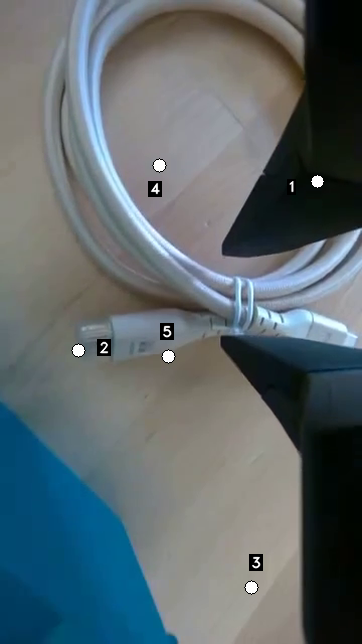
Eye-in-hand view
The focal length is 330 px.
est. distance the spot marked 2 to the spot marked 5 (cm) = 3.4
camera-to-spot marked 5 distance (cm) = 12.8
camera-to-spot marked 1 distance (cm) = 6.2
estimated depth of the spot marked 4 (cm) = 12.6
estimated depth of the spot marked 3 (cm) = 13.7
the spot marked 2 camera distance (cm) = 11.9
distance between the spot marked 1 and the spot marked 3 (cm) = 15.8
